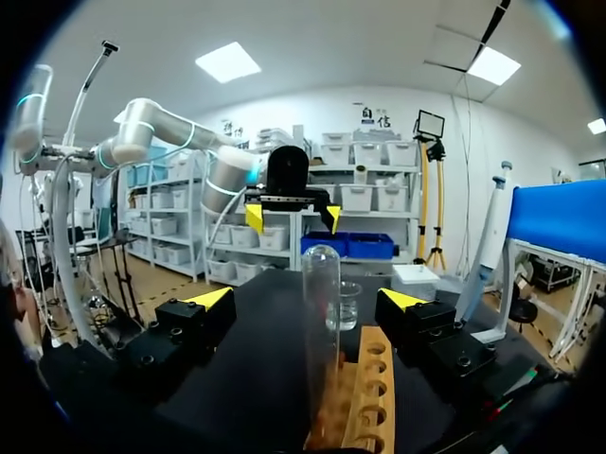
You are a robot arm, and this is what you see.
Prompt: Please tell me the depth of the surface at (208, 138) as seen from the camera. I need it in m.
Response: 0.643 meters.

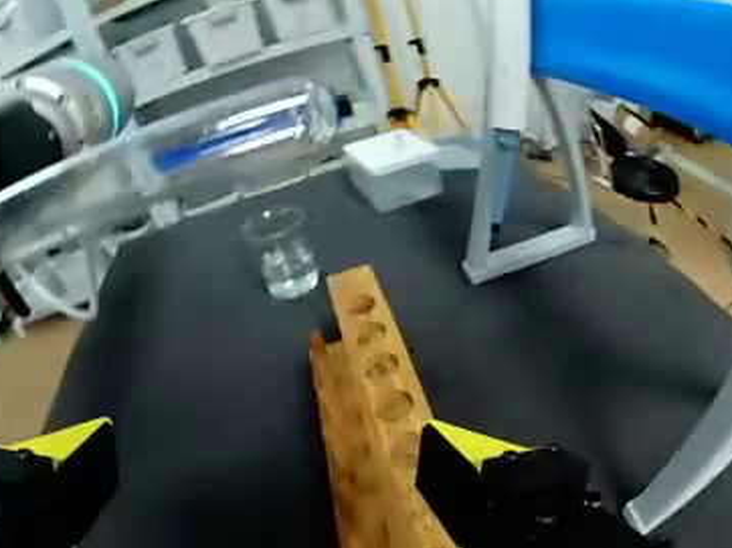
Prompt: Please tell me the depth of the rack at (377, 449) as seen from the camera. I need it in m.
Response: 0.199 meters.

